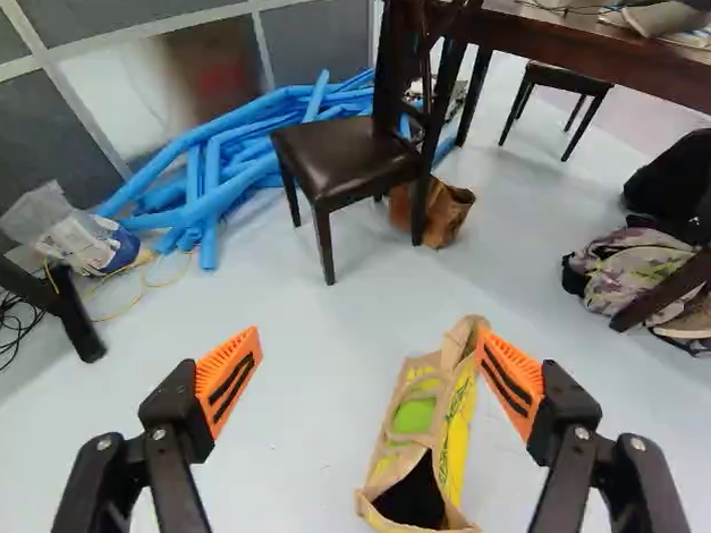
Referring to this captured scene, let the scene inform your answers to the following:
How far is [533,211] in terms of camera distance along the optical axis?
4.493ft

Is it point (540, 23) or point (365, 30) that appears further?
point (365, 30)

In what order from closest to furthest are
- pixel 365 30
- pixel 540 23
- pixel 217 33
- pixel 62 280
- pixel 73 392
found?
pixel 540 23 < pixel 73 392 < pixel 62 280 < pixel 217 33 < pixel 365 30

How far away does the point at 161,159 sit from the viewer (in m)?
1.238

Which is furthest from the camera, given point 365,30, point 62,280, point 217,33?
point 365,30

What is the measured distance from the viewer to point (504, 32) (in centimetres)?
68.3

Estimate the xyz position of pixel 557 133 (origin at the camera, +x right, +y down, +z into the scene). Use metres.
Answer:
(1.450, -0.957, 1.910)

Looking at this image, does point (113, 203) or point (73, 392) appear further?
point (113, 203)

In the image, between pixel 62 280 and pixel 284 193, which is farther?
pixel 284 193

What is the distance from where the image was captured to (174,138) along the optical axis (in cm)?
131.8

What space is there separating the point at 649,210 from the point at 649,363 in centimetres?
89.4

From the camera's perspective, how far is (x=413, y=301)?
104.1 centimetres

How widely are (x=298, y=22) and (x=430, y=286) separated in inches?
60.41

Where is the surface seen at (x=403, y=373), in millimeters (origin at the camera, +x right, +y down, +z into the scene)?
(153, 344, 849)

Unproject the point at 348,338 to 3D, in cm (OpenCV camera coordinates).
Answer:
(-2.3, 25.5, 95.0)

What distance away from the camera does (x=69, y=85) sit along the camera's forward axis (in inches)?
37.87

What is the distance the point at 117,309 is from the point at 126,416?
0.430 m

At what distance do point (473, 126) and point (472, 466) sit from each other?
2.065 metres

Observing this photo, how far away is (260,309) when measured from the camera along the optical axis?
1032 millimetres

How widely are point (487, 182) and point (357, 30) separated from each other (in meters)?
1.276

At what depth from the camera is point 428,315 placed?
99.8cm

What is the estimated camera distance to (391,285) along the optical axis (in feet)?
3.580

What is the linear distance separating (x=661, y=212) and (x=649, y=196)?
0.097 metres
